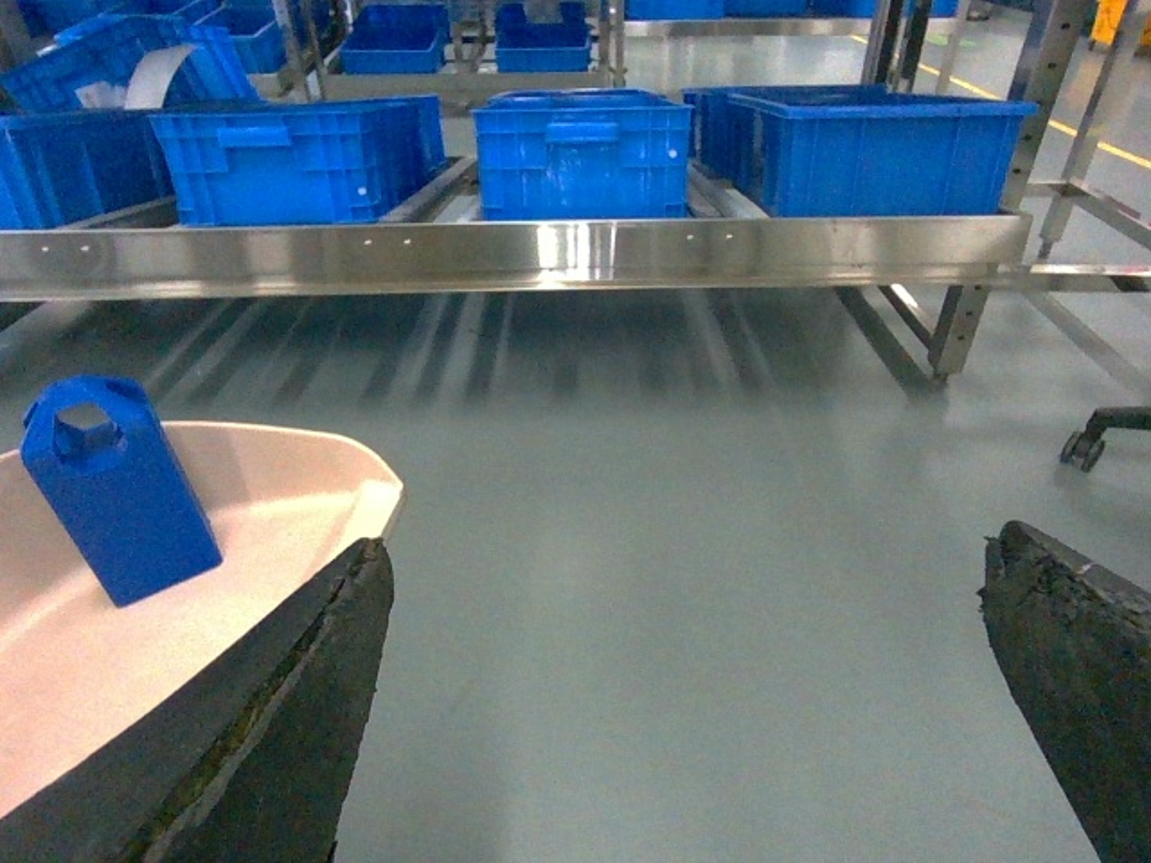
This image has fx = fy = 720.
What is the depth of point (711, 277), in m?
1.093
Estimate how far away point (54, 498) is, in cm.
27.1
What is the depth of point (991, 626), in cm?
10.1
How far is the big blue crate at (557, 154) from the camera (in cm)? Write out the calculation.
Real size: about 32.1 cm
Edge pixels: (480, 156), (686, 152)
Size in the image = sqrt((686 - 480)^2 + (156 - 152)^2) = 206 px
Depth = focal length * real size / size in the image = 720 * 32.1 / 206 = 112.2 cm
